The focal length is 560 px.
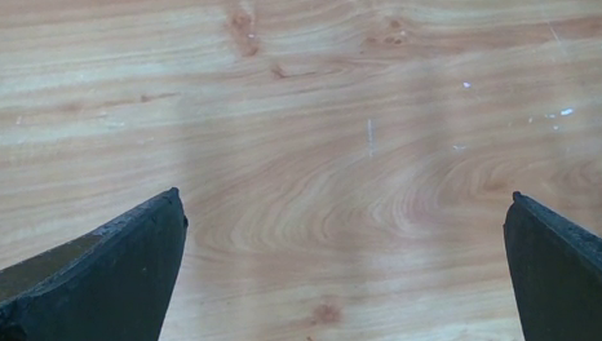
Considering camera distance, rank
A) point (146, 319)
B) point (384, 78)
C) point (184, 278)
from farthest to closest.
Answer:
point (384, 78), point (184, 278), point (146, 319)

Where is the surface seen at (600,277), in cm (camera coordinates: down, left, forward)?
(1.8, -5.1, 9.1)

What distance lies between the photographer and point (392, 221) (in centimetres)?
32.7

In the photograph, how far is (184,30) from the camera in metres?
0.32

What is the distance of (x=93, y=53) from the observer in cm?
31.6

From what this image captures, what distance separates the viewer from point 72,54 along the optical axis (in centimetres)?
31.4

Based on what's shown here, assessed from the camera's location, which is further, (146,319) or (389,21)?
(389,21)

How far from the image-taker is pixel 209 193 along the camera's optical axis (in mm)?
317

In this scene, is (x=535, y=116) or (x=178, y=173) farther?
(x=535, y=116)

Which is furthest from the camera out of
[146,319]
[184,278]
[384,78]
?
[384,78]

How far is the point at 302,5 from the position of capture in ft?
1.08

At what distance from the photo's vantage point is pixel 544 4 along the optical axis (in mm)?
348

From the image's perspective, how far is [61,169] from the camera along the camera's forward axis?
12.18 inches

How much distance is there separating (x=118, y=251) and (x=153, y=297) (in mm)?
23

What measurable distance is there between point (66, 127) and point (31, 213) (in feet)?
0.16

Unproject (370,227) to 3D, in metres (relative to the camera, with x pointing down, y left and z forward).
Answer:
(0.033, -0.041, 0.326)

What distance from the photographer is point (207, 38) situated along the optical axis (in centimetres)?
32.3

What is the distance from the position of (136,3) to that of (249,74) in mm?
75

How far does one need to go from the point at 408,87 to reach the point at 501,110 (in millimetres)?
62

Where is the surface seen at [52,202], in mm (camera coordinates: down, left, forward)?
(16, 131, 308)

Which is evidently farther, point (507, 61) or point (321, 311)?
point (507, 61)

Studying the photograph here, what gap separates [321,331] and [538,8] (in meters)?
0.24

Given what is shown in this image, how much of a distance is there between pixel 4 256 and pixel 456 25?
287mm
